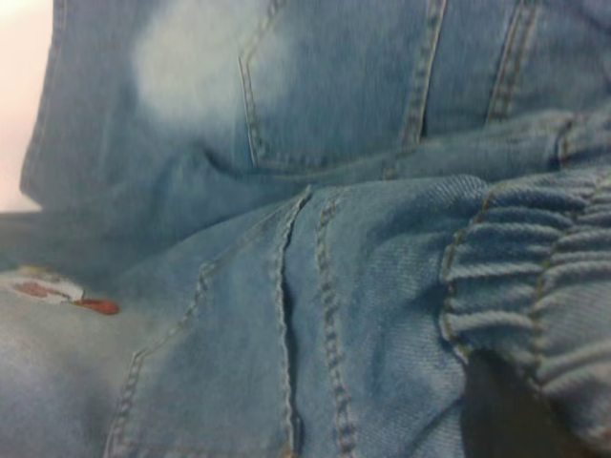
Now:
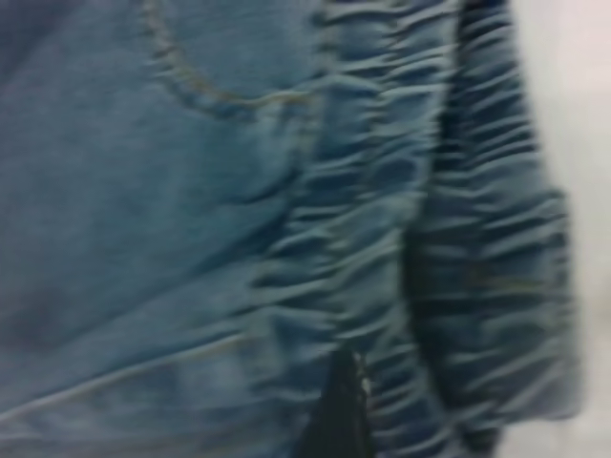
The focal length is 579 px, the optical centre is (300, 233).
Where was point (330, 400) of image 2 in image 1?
on the gripper
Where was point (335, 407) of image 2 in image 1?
on the gripper
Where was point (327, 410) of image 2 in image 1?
on the gripper
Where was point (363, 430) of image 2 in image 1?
on the gripper
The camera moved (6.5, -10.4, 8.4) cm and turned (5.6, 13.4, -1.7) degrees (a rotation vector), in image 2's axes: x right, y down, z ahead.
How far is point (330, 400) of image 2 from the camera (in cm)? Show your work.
Same point in image 1: it moves with the camera, so can't triangulate
Depth by eye ~ 10.3 cm
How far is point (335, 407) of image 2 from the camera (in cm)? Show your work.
Same point in image 1: it moves with the camera, so can't triangulate
Depth by eye ~ 10.0 cm
